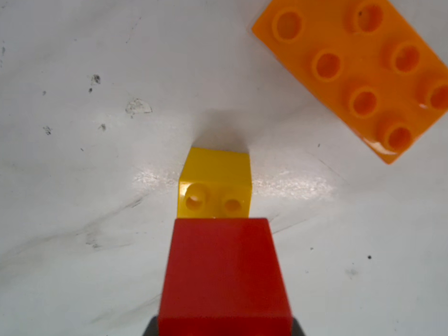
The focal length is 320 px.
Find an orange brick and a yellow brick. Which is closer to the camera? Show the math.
Orange brick: at (333, 30), depth ≈ 9.6 cm
Yellow brick: at (215, 179), depth ≈ 13.6 cm
Compare the depths: 9.6 < 13.6
Closer: orange brick
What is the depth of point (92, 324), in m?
0.213
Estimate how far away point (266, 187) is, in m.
0.177
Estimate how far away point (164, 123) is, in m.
0.167
